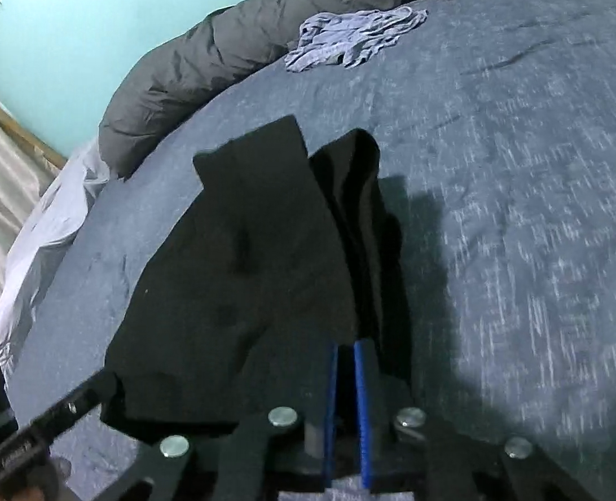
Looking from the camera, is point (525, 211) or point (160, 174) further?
point (160, 174)

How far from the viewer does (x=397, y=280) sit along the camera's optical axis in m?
0.213

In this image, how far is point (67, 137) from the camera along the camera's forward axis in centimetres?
149.8

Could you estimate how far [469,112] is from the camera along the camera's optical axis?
269 millimetres

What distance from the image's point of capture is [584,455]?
0.325 feet

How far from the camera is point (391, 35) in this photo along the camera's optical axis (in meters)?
0.461

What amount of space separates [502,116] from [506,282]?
16.1cm

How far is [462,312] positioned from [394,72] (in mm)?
341

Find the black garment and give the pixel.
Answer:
(254, 302)

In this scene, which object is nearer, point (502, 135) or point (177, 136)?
point (502, 135)

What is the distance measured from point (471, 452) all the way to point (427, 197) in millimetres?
210

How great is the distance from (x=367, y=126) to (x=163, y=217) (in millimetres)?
368

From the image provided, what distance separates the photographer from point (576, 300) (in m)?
0.142

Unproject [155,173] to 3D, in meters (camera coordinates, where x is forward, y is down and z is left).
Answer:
(0.742, -0.181, 0.362)

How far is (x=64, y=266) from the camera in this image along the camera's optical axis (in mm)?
894

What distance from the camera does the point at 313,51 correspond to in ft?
1.812

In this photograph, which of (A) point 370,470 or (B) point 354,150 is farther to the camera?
(B) point 354,150

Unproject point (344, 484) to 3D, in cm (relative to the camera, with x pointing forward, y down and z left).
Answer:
(16.4, 13.4, -1.8)
